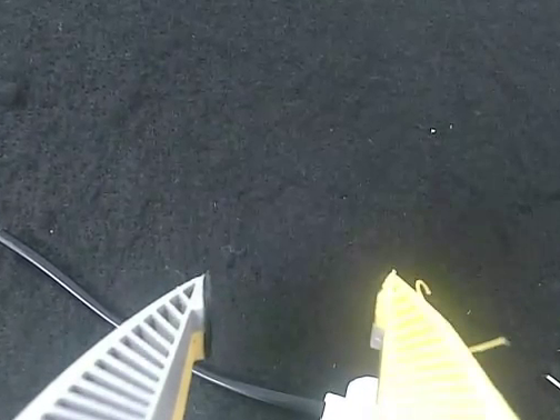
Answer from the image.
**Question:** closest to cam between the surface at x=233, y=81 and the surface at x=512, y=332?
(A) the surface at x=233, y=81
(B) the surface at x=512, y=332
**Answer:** (B)

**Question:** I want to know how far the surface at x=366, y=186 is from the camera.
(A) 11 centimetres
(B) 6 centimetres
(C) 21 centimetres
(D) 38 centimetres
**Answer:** (C)

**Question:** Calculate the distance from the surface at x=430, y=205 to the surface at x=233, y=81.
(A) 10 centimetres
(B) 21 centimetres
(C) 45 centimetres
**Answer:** (A)

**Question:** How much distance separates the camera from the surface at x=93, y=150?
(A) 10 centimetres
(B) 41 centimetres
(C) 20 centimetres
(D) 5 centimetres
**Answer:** (C)

